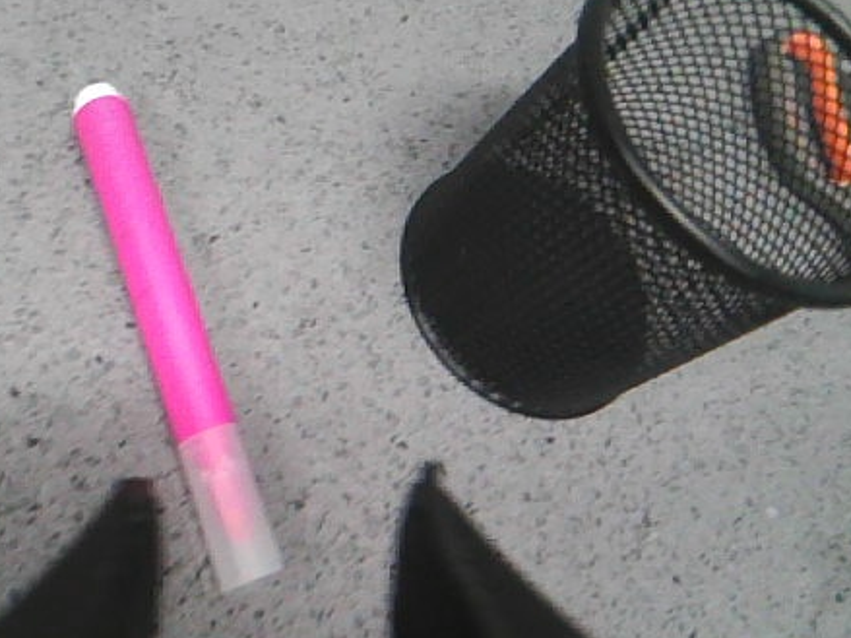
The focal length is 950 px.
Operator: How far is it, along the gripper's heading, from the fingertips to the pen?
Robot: Approx. 11.6 cm.
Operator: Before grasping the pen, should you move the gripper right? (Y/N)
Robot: N.
